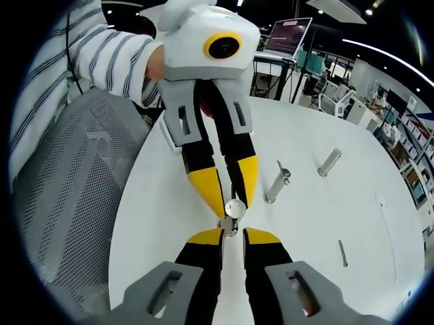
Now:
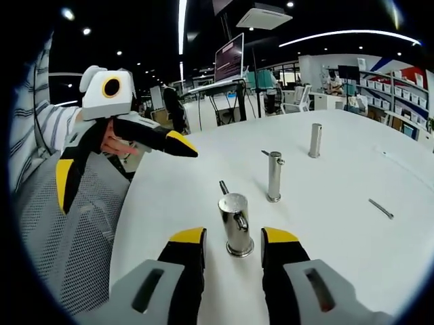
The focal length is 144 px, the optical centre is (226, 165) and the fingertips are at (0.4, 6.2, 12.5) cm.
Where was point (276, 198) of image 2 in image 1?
[271, 200]
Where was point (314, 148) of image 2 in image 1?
[326, 168]
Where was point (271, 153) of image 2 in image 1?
[283, 169]
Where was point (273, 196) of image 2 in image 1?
[269, 197]
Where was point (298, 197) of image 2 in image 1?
[288, 208]
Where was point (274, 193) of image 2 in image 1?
[272, 196]
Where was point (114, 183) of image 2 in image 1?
[132, 126]
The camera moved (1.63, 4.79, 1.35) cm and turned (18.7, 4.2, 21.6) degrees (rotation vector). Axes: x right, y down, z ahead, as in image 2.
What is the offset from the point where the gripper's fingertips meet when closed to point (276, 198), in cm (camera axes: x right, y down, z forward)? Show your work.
In image 1: (271, 200)
Lens distortion: small
With the camera's turn undone = (271, 200) rotated by (-18.7, -4.2, -21.6) degrees = (284, 233)
Shift in y = 233 − 198 = 35 px
Pixels from centre = 233 − 165 = 68 px
Depth = (focal length × move down − pixels from centre × move ahead) / shift = (144 × 4.79 − 68 × 1.35) / 35 = (689.76 − 91.8) / 35 = 597.96 / 35 = 17.1 cm
Right of the camera ≈ 6.3 cm
Down from the camera ≈ 4.1 cm
From the fingertips = (right, down, depth) − fingertips = (6.3, 4.1, 17.1) − (0.4, 6.2, 12.5) = (5.9, -2.1, 4.6) cm
Is that point where the fingertips would close? no
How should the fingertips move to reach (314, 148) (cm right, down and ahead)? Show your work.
In image 1: (326, 168)
Lens distortion: too large to triangulate
Estimated depth ≈ 23.8 cm
Right of the camera ≈ 17.1 cm
Down from the camera ≈ -3.3 cm
From the fingertips = (right, down, depth) − fingertips = (17.1, -3.3, 23.8) − (0.4, 6.2, 12.5) = (16.7, -9.5, 11.3) cm
Is that point where the fingertips would close? no
